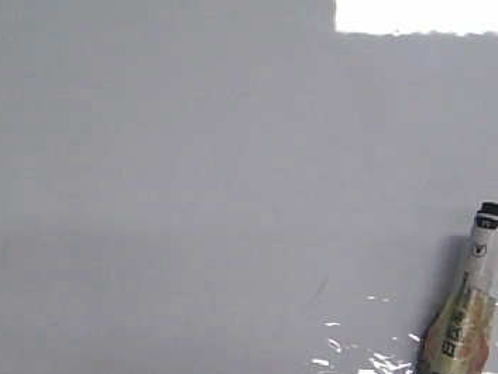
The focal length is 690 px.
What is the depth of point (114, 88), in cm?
33.1
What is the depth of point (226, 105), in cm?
33.3
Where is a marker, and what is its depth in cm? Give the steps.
Location: (459, 325)
Endpoints: (431, 341), (474, 357)
Apparent size = √((474 - 431)² + (357 - 341)²) = 46 px
Real size ≈ 2.0 cm
Distance = focal length × real size / apparent size = 690 × 2.0 / 46 = 30.0 cm
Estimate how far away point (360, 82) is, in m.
0.336
